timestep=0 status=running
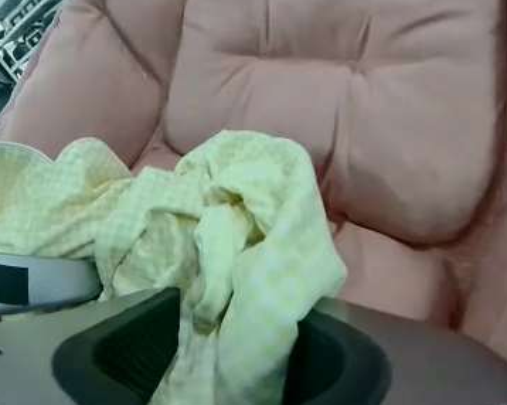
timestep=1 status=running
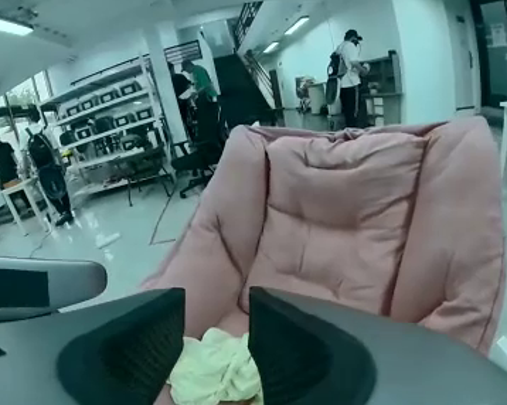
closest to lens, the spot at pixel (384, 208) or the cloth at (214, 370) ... the cloth at (214, 370)
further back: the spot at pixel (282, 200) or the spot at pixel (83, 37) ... the spot at pixel (83, 37)
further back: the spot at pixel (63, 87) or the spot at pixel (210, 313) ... the spot at pixel (63, 87)
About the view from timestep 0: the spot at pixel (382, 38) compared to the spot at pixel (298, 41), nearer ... the spot at pixel (382, 38)
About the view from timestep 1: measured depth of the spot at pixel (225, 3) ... 253 centimetres
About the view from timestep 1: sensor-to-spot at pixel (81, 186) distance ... 315 centimetres
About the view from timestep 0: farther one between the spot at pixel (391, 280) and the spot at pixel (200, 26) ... the spot at pixel (200, 26)
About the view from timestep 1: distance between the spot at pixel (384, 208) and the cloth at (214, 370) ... 46 centimetres
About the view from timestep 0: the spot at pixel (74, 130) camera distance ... 19 centimetres
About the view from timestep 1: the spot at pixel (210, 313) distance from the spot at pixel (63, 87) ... 515 centimetres
